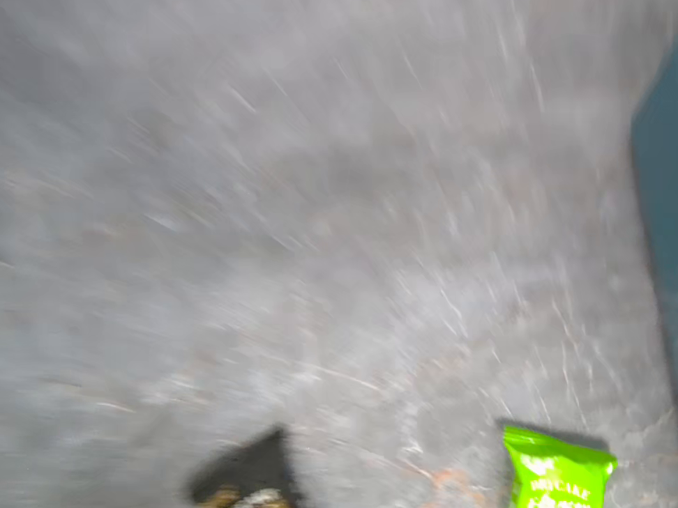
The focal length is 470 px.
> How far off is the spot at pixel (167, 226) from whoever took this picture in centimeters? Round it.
28
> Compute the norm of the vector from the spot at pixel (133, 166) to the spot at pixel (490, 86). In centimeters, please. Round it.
19
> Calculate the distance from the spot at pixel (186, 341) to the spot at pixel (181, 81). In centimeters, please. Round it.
13
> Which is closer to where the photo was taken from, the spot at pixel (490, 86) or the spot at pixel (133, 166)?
spot at pixel (490, 86)
